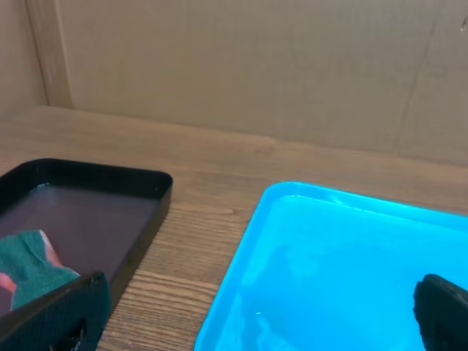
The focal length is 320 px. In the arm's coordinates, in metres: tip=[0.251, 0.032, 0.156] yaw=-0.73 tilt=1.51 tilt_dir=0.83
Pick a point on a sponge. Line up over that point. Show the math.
Sponge: pixel (19, 261)
Going straight down, the gripper lands: below the picture
Error right in the picture ≈ -0.189 m
Error up in the picture ≈ 0.126 m
Picture right, in the arm's axes = (cos(yaw), sin(yaw)) = (cos(-0.73), sin(-0.73)) = (0.745, -0.667)
Picture up, in the arm's axes = (-sin(yaw), cos(yaw)) = (0.667, 0.745)
Move = error right × picture right + error up × picture up = -0.189 × (0.745, -0.667) + 0.126 × (0.667, 0.745) = (-0.057, 0.220) m
Goal = tip + move = (0.251, 0.032) + (-0.057, 0.220) = (0.194, 0.252) m
Length of the move = √((-0.057)² + 0.220²) = 0.227 m
Already lined up (within 0.02 m)? 0.227 ≥ 0.02, so no
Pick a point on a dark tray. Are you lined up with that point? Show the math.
Dark tray: pixel (97, 205)
Going straight down, the gripper lands: below the picture
Error right in the picture ≈ -0.183 m
Error up in the picture ≈ 0.247 m
Picture right, in the arm's axes = (cos(yaw), sin(yaw)) = (cos(-0.73), sin(-0.73)) = (0.745, -0.667)
Picture up, in the arm's axes = (-sin(yaw), cos(yaw)) = (0.667, 0.745)
Move = error right × picture right + error up × picture up = -0.183 × (0.745, -0.667) + 0.247 × (0.667, 0.745) = (0.028, 0.306) m
Goal = tip + move = (0.251, 0.032) + (0.028, 0.306) = (0.279, 0.338) m
Length of the move = √(0.028² + 0.306²) = 0.307 m
Lined up (within 0.02 m)? 0.307 ≥ 0.02, so no
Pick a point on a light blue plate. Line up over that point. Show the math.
Light blue plate: pixel (338, 250)
Going straight down, the gripper lands: below the picture
Error right in the picture ≈ 0.104 m
Error up in the picture ≈ 0.202 m
Picture right, in the arm's axes = (cos(yaw), sin(yaw)) = (cos(-0.73), sin(-0.73)) = (0.745, -0.667)
Picture up, in the arm's axes = (-sin(yaw), cos(yaw)) = (0.667, 0.745)
Move = error right × picture right + error up × picture up = 0.104 × (0.745, -0.667) + 0.202 × (0.667, 0.745) = (0.212, 0.081) m
Goal = tip + move = (0.251, 0.032) + (0.212, 0.081) = (0.463, 0.113) m
Length of the move = √(0.212² + 0.081²) = 0.227 m
Already lined up (within 0.02 m)? 0.227 ≥ 0.02, so no
